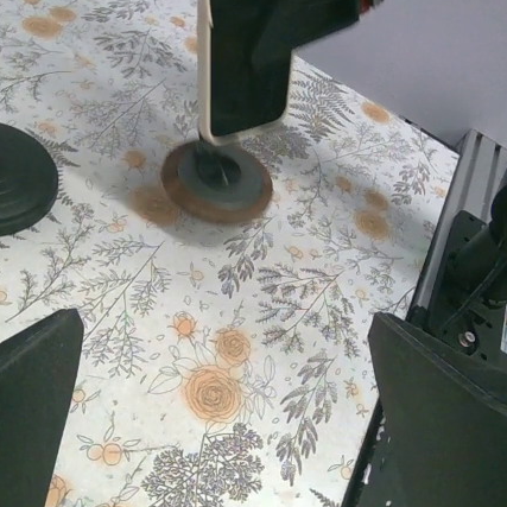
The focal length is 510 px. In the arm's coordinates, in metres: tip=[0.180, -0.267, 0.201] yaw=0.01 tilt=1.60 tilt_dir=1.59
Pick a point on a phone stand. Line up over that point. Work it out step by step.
Phone stand: pixel (216, 179)
Spot straight below the gripper: (124, 505)
Offset right in the picture ≈ 0.034 m
Offset up in the picture ≈ 0.246 m
Picture right, in the arm's axes = (cos(yaw), sin(yaw)) = (cos(0.01), sin(0.01)) = (1.000, 0.010)
Picture up, in the arm's axes = (-sin(yaw), cos(yaw)) = (-0.010, 1.000)
Move = offset right × picture right + offset up × picture up = 0.034 × (1.000, 0.010) + 0.246 × (-0.010, 1.000) = (0.032, 0.246) m
New position = tip + move = (0.180, -0.267) + (0.032, 0.246) = (0.212, -0.021) m
Length of the move = √(0.032² + 0.246²) = 0.248 m
Lined up already (within 0.02 m)? 0.248 ≥ 0.02, so no
